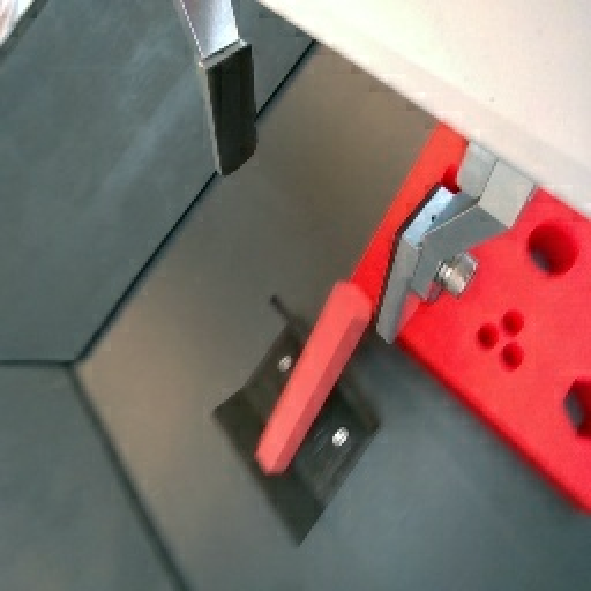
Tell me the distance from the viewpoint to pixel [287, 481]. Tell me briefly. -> The camera sees pixel [287, 481] at a depth of 33.4 centimeters.
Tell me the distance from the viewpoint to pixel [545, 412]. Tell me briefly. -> The camera sees pixel [545, 412] at a depth of 26.8 centimeters.
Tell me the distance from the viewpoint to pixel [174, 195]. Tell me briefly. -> The camera sees pixel [174, 195] at a depth of 42.6 centimeters.
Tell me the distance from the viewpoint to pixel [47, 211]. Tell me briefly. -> The camera sees pixel [47, 211] at a depth of 39.3 centimeters.
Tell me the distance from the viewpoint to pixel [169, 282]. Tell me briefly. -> The camera sees pixel [169, 282] at a depth of 42.8 centimeters.
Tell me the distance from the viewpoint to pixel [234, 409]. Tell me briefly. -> The camera sees pixel [234, 409] at a depth of 35.5 centimeters.
